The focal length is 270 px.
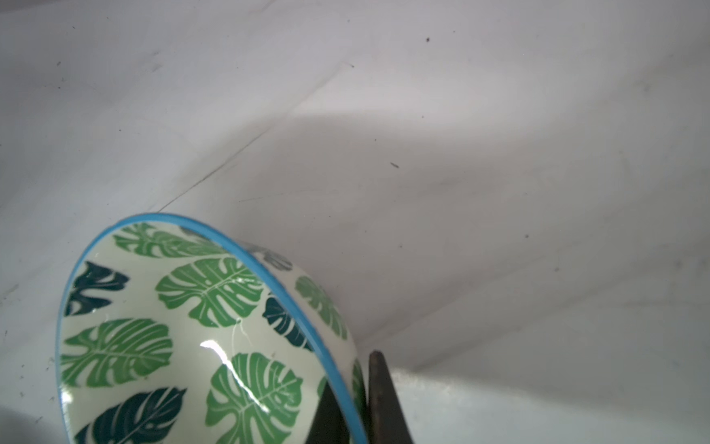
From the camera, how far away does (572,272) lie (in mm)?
102

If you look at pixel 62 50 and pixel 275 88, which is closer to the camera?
pixel 275 88

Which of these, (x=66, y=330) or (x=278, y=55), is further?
(x=278, y=55)

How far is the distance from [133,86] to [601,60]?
220mm

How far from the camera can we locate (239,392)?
0.392ft

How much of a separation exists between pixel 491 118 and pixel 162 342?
0.157m

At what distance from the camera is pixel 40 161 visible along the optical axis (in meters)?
0.170

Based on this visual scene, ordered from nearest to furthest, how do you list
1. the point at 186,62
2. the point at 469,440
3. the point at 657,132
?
the point at 657,132 < the point at 469,440 < the point at 186,62

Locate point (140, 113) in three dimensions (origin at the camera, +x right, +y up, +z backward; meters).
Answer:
(-0.118, 0.056, -0.149)

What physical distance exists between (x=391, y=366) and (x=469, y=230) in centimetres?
6.5

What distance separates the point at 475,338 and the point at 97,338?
0.473 feet

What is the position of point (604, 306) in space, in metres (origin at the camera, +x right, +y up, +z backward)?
(0.092, -0.029, -0.100)

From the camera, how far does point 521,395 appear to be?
0.356ft

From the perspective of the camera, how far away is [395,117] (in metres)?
0.115

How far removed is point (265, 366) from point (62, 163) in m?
0.174

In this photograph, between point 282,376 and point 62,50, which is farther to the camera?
point 62,50

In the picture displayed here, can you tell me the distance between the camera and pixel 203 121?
0.139m

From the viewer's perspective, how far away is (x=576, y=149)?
0.100m

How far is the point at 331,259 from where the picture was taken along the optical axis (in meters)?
0.125

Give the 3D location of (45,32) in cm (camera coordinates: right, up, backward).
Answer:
(-19.3, 11.0, -16.7)

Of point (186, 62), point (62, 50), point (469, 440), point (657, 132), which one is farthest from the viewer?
point (62, 50)

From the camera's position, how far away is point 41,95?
6.66 inches

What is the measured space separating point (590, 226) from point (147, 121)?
0.698 ft
